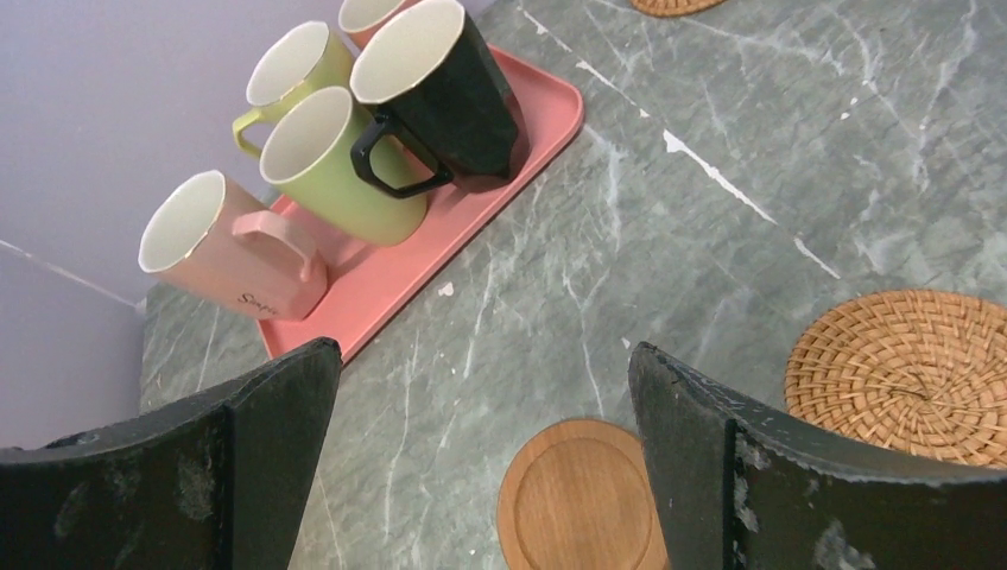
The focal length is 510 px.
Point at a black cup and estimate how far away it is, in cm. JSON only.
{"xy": [428, 82], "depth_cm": 28.4}
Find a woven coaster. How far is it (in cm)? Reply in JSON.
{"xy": [897, 367], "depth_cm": 21.2}
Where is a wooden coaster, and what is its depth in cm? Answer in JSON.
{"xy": [578, 523], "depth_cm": 24.3}
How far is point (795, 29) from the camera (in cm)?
32.0
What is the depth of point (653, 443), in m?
0.124
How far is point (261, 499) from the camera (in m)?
0.103
